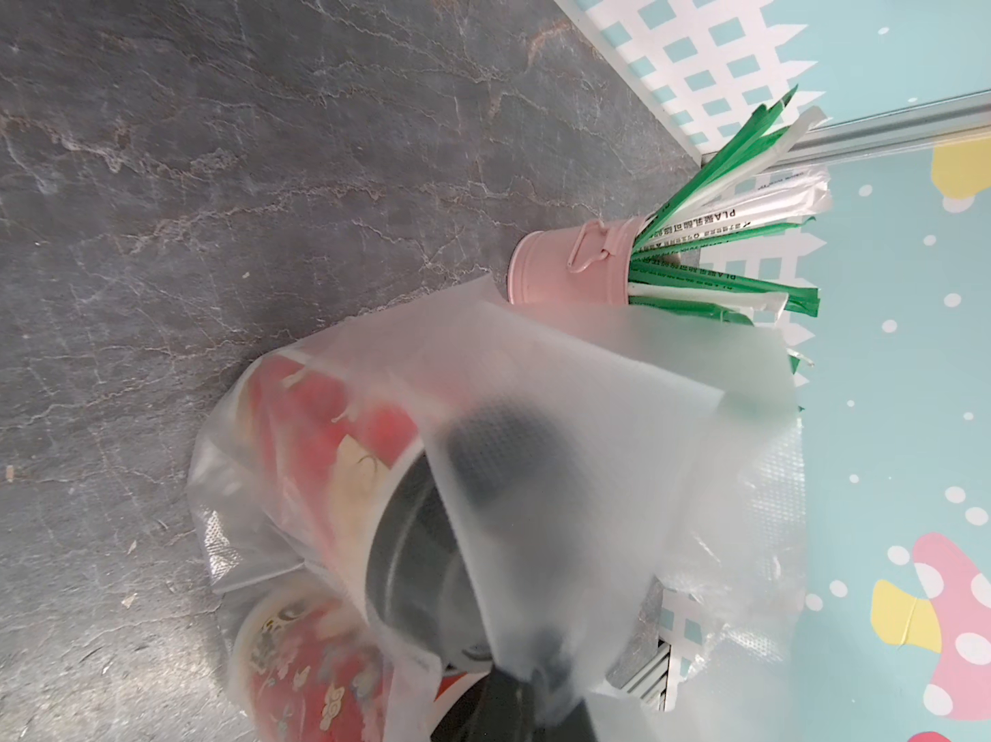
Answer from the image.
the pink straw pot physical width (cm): 5.7
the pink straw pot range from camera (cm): 34.6
